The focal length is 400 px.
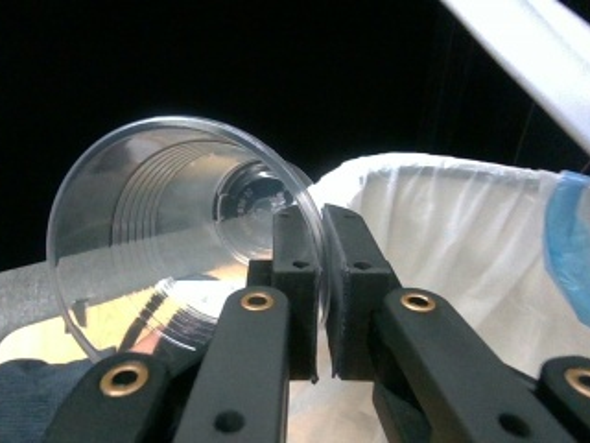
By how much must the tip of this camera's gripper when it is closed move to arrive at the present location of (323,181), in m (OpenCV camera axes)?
(0.015, -0.031, 0.140)

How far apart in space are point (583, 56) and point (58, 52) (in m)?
1.07

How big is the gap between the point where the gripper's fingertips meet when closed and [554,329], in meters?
0.26

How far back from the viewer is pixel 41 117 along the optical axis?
0.96 m

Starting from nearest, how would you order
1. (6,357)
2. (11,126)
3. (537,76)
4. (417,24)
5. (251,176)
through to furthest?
(537,76), (251,176), (6,357), (11,126), (417,24)

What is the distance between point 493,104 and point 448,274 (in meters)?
1.09

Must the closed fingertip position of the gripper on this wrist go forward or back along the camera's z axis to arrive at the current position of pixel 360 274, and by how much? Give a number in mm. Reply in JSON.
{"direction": "back", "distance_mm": 35}

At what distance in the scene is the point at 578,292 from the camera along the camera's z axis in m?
0.18

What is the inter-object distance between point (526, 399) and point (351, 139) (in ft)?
4.41

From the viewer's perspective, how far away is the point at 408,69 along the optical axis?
1294mm

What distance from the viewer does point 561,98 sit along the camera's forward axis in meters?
0.09

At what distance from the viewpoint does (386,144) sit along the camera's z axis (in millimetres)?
1428

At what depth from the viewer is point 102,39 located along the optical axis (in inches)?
36.01

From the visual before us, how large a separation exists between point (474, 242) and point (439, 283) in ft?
0.15

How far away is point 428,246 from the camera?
1.025 feet

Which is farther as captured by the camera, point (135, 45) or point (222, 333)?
point (135, 45)

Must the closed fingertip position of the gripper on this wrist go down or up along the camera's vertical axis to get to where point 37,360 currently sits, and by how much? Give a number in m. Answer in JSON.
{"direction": "down", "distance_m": 0.124}

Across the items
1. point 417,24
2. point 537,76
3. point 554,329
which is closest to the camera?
point 537,76

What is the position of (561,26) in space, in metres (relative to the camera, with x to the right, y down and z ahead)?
(0.060, -0.044, 0.092)

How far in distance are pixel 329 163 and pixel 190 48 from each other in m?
0.59

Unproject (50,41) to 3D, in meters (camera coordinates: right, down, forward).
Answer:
(-0.557, -0.410, 0.877)

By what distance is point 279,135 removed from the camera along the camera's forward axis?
4.069 ft

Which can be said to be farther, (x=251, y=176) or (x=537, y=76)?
(x=251, y=176)

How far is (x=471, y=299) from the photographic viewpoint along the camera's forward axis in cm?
32.0

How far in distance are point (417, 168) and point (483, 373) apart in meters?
0.24

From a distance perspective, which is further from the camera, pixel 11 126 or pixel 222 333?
pixel 11 126

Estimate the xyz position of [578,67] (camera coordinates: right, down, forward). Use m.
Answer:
(0.060, -0.033, 0.088)
